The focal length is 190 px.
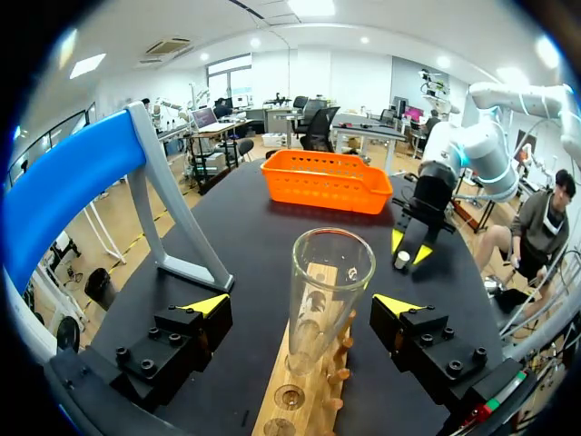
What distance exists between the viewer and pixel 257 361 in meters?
0.19

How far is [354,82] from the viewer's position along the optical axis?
3.68 metres

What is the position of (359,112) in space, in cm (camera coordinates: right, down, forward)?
(113.8, -218.4, 306.5)

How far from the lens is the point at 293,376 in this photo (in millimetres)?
163

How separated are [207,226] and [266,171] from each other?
175 millimetres

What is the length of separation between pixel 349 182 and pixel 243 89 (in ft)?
19.04

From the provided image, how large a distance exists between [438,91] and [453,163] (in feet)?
6.91

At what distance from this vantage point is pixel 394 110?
3875mm

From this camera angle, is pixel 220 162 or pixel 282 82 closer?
pixel 220 162

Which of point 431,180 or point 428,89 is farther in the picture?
point 428,89

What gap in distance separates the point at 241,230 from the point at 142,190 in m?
0.21

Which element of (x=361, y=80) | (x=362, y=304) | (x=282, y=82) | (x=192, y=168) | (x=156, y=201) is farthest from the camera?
(x=282, y=82)

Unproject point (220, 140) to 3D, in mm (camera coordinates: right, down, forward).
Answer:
(-1337, -1458, 2803)

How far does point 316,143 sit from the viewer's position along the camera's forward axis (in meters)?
1.37

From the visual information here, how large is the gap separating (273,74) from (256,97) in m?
0.82

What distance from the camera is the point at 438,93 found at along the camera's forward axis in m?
1.31

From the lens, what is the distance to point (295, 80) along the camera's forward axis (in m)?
3.89

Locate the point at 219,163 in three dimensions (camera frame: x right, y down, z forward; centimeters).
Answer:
(-106.3, -84.7, 228.8)

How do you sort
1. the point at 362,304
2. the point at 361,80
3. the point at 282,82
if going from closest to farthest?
the point at 362,304 → the point at 361,80 → the point at 282,82

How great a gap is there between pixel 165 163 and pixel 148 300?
0.750ft

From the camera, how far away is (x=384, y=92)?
3.67 metres

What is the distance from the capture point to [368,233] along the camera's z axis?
0.37 metres

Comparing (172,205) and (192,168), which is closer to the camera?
(172,205)
